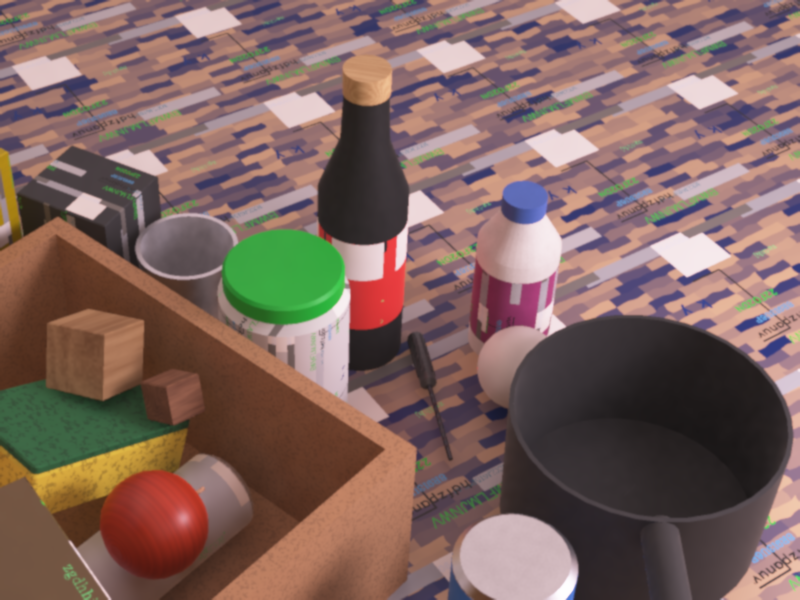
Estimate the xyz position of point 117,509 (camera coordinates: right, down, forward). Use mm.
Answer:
(-154, 114, 824)

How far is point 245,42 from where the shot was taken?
135.6 centimetres

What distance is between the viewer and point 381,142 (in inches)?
37.24

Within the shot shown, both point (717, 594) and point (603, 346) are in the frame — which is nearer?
point (717, 594)

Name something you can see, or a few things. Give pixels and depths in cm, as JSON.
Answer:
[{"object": "bottle", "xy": [367, 213], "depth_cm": 96.2}, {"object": "screwdriver", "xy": [426, 377], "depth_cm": 103.8}]

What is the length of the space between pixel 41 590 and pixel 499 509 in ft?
1.27

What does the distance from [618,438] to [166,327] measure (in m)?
0.31

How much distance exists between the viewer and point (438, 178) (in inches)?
48.09

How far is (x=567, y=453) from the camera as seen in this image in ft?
3.29

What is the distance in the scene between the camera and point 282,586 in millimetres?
792

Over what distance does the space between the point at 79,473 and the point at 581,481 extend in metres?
0.33

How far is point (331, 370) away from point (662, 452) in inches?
9.19

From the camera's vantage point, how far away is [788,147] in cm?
127.2

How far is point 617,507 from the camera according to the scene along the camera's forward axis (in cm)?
97.0

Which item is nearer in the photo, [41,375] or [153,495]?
[153,495]

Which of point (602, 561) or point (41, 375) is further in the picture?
point (41, 375)

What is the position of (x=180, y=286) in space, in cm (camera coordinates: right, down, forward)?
(-14.2, -0.9, 98.0)

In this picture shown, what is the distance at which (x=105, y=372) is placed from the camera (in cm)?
88.8
